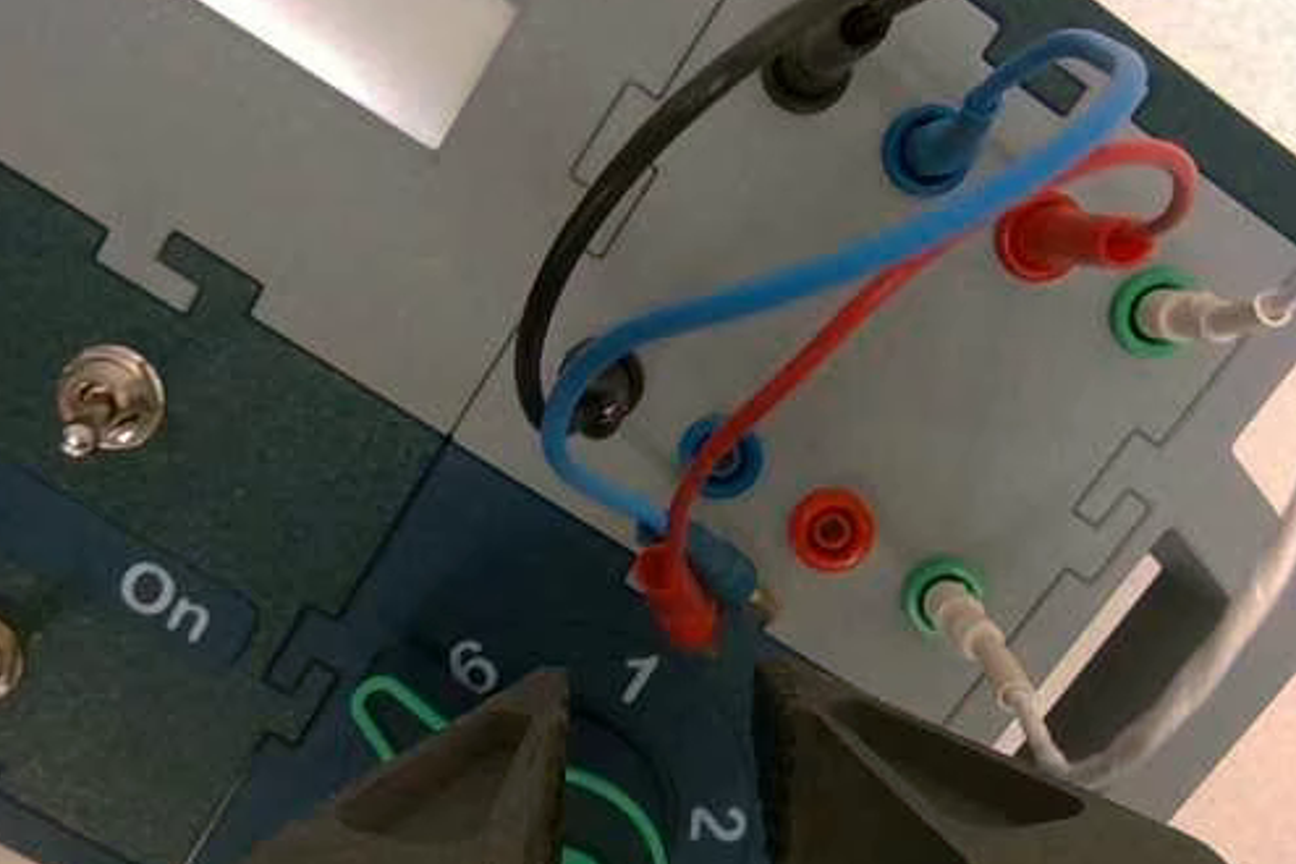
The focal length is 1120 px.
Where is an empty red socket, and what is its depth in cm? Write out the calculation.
Position in the image: (836, 527)
Edge pixels: (789, 530), (878, 530)
Apparent size = 878 - 789 = 89 px
Physical size ~ 1.5 cm
Distance from the camera = focal length * physical size / apparent size = 1120 * 1.5 / 89 = 18.9 cm
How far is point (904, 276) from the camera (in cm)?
17.3
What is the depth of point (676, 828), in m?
0.199
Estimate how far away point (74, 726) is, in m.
0.195
